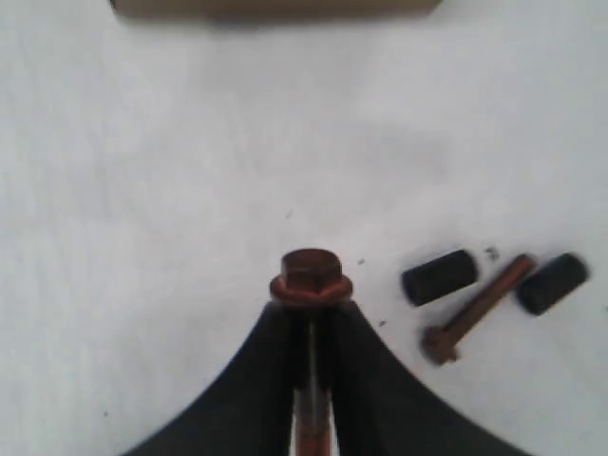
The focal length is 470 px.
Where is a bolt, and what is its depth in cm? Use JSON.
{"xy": [440, 341], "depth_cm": 26.7}
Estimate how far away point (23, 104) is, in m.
0.23
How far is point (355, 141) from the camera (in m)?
0.27
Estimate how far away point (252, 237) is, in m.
0.26
